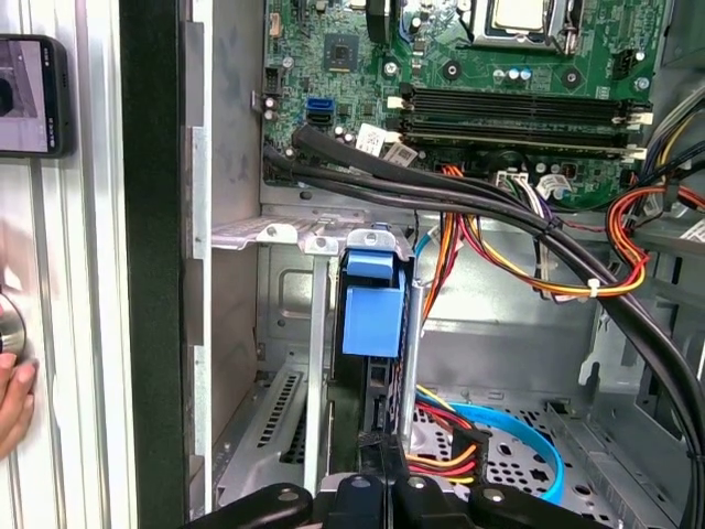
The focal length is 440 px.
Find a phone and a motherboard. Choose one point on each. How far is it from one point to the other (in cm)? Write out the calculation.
Phone: pixel (35, 101), depth ≈ 29.6 cm
Motherboard: pixel (483, 85), depth ≈ 27.5 cm
Gap across the image ≈ 30.0 cm
Depth gap = 29.6 - 27.5 = 2.1 cm
Straight-line distance = √(gap across the image² + depth gap²) = √(30.0² + 2.1²) = 30.1 cm
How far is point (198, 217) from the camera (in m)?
0.15
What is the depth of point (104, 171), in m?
0.32
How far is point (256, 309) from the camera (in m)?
0.32
